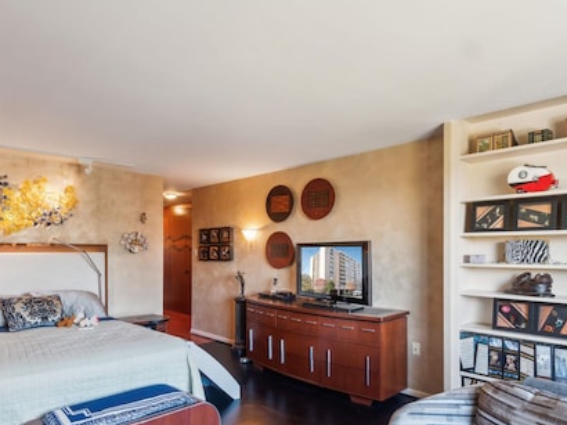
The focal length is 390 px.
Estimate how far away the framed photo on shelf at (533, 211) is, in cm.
290.4
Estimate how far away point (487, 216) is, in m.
3.137
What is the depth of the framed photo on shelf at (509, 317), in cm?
303.7
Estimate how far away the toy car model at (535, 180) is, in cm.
289.8
